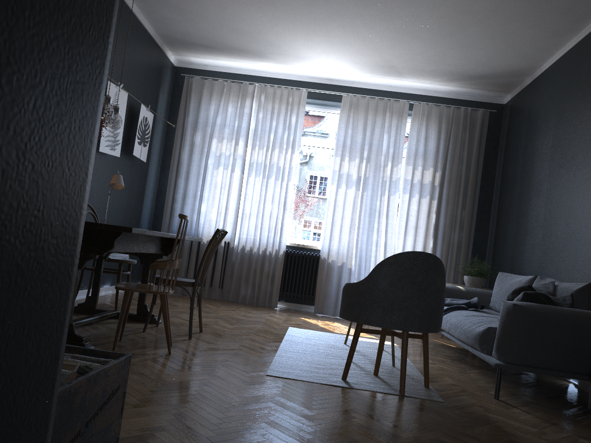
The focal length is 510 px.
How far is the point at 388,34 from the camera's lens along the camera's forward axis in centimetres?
512

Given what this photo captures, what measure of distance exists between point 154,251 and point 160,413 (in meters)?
2.01

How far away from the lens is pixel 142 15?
17.8 feet

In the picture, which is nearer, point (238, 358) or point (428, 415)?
point (428, 415)

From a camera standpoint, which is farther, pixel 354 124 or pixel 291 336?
pixel 354 124

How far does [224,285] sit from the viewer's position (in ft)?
21.0

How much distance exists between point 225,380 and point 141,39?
429cm

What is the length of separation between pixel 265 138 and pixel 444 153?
7.32ft

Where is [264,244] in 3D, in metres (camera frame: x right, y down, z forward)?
(-0.39, 0.18, 6.40)

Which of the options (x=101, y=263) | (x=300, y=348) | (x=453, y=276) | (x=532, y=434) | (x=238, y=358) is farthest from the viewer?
(x=453, y=276)

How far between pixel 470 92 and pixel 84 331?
526cm

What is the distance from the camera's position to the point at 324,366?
3.32 meters

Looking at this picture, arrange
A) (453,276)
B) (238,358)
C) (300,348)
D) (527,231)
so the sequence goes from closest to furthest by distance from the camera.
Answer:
(238,358)
(300,348)
(527,231)
(453,276)

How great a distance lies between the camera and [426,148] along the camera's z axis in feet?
20.7

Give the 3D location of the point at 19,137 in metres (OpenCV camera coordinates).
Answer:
(-0.41, -0.14, 0.76)

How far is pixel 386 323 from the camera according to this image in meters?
2.88

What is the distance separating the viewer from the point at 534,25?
455 cm

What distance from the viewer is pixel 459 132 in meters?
6.31

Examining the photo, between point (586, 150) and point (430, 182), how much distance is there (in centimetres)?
225

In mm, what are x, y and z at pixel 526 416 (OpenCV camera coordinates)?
(1252, 1011, 2772)

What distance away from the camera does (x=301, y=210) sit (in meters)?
6.78

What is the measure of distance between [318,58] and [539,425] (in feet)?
15.1
